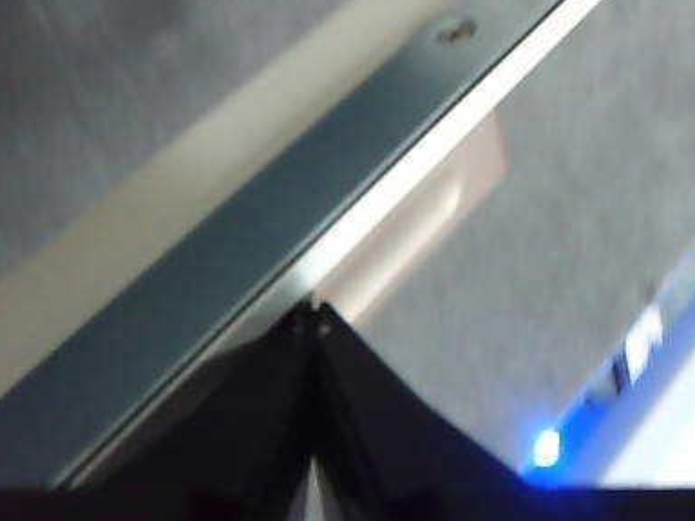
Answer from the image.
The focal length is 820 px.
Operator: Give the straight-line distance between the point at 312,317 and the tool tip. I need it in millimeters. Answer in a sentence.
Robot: I estimate 7 millimeters.
